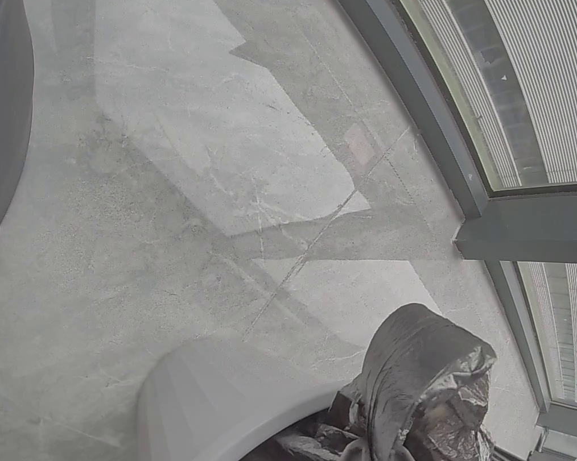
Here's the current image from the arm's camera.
[request] Need to know the nearer one: the spot at (x=354, y=189) or the spot at (x=518, y=441).
[reply] The spot at (x=354, y=189) sits closer.
[request] closest to cam between the spot at (x=112, y=366) and the spot at (x=242, y=116)?
[reply] The nearer one is the spot at (x=112, y=366).
[request] distance from camera to the spot at (x=283, y=204)?
[reply] Its depth is about 15.6 inches.
[request] For this image, is the spot at (x=500, y=138) less than 40 inches away from the camera?
[reply] Yes.
[request] How far away does the spot at (x=522, y=65) sit from the point where this was shot?
[reply] The camera is 15.2 inches from the spot at (x=522, y=65).
